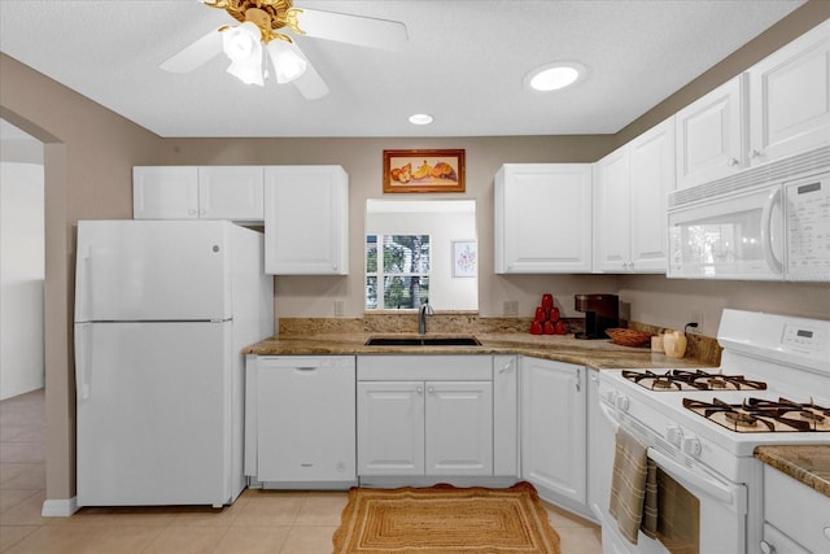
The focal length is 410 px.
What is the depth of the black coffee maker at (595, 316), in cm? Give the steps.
Endpoints: (574, 309), (619, 309)
Physical size ≈ 29.6 cm
Apparent size = 619 - 574 = 45 px
Distance = focal length · physical size / apparent size = 410 · 29.6 / 45 = 269.7 cm
